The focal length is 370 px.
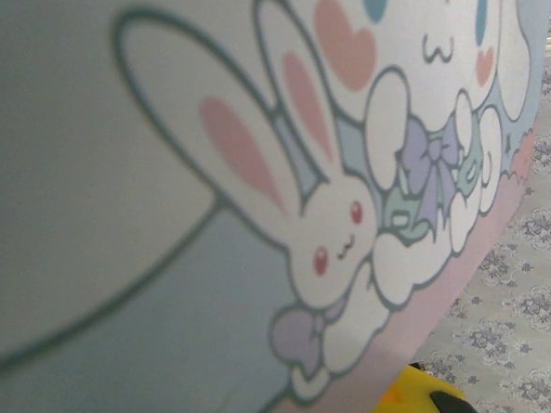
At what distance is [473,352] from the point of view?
525mm

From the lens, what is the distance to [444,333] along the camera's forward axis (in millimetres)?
547

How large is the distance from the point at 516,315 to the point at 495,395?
0.118 m

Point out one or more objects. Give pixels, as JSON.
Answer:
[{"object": "tin", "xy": [166, 175]}]

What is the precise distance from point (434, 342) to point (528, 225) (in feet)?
0.741

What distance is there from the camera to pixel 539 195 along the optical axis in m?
0.536

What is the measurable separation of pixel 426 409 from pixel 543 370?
0.587m

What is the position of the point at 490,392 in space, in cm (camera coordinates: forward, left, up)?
(50.6, -30.7, -26.6)

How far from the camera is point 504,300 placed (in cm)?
52.5

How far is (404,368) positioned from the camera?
68 mm

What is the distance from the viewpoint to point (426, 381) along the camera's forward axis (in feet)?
0.207

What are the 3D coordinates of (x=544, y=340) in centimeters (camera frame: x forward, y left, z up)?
(49.5, -37.7, -18.7)

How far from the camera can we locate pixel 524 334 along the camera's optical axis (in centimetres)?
50.6

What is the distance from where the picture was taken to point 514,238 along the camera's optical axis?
538 millimetres
